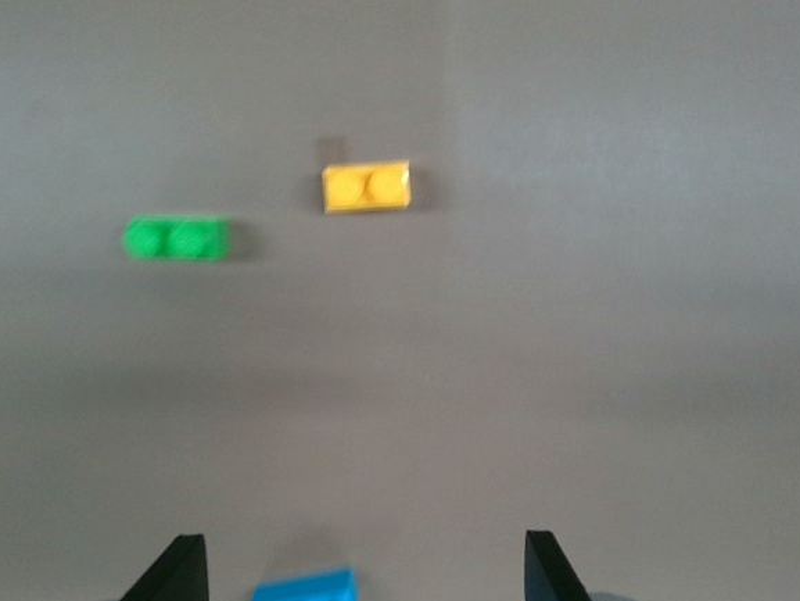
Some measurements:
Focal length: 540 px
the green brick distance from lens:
15.4 inches
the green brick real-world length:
3.0 inches
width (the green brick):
1.3 inches
